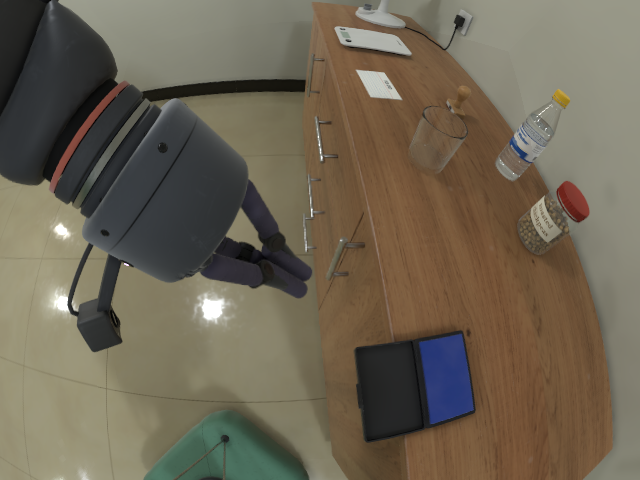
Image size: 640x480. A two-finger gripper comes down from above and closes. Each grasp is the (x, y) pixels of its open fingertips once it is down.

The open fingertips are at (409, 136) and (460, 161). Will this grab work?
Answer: No

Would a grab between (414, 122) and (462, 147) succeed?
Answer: Yes

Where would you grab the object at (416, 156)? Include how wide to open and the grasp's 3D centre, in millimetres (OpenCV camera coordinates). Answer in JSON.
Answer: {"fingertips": [[415, 121], [462, 148]], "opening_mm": 90, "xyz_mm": [194, -172, 403]}

